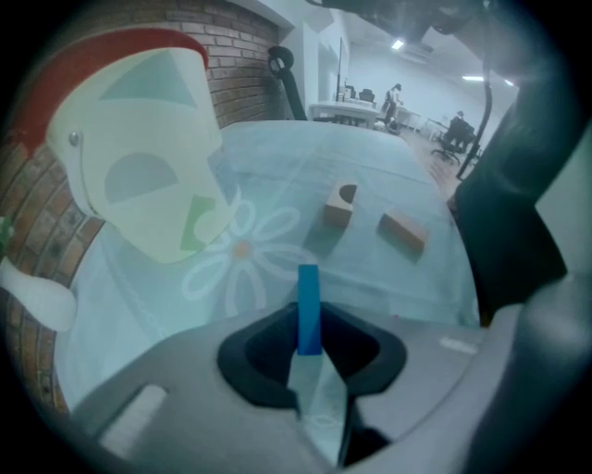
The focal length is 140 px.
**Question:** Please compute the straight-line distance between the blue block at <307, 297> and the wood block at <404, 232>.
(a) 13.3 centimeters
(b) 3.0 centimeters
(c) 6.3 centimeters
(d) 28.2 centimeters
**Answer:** a

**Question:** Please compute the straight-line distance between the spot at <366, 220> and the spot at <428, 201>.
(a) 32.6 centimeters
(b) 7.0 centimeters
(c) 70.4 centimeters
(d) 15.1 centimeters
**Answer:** d

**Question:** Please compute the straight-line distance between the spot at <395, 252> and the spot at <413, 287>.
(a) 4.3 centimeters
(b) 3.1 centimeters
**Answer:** a

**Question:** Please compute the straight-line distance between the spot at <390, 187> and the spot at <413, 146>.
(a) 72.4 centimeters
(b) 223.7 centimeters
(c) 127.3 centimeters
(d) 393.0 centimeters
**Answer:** d

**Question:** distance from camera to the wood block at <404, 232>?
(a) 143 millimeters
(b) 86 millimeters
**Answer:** a

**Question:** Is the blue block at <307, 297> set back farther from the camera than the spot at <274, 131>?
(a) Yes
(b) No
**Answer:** b

